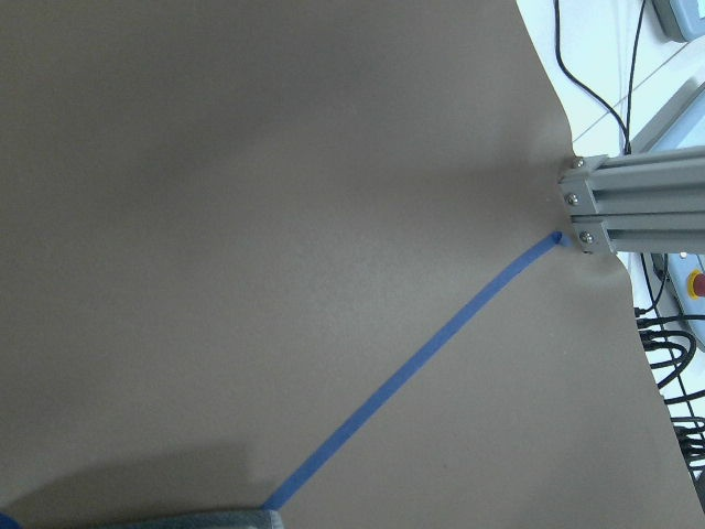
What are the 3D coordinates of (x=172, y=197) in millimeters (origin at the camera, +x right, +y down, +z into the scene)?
(-85, -33, 243)

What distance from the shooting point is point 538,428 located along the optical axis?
0.38 metres

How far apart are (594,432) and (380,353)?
223mm

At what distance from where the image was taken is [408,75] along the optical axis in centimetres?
30.5

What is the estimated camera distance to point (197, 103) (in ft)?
0.81

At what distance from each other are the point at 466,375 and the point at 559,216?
0.445 ft

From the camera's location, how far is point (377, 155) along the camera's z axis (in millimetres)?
297

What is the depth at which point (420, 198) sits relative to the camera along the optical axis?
314 mm

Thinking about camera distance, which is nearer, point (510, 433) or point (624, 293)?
point (510, 433)

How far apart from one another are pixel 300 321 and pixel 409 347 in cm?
7.7

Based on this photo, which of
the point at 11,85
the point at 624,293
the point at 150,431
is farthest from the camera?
the point at 624,293

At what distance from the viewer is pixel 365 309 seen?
299mm

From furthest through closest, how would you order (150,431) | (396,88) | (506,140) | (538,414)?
(538,414), (506,140), (396,88), (150,431)

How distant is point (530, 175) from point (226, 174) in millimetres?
214

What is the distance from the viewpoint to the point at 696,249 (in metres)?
0.32

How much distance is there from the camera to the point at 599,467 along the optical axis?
1.375 ft

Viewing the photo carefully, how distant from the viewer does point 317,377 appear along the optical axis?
286 millimetres

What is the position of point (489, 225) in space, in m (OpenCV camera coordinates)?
(0.092, -0.028, 0.343)

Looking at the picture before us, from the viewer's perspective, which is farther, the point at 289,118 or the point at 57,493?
the point at 289,118

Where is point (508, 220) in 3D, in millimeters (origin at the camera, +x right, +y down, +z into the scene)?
(107, -31, 351)

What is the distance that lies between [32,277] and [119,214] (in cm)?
4.4

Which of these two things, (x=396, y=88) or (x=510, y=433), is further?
(x=510, y=433)

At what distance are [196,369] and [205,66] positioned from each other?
0.484 ft
